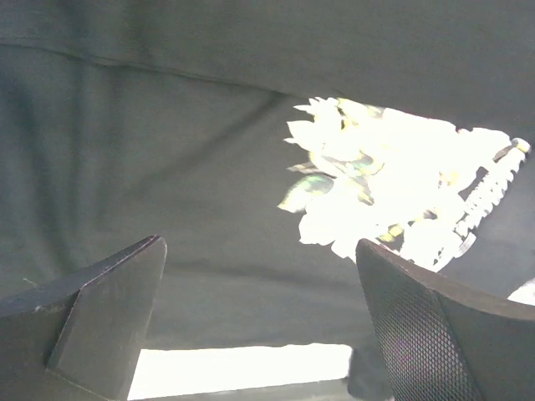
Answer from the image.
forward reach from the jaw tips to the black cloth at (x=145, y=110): 8 cm.
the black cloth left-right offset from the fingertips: 6 cm left.
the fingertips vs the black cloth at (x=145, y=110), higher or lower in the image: Lower.
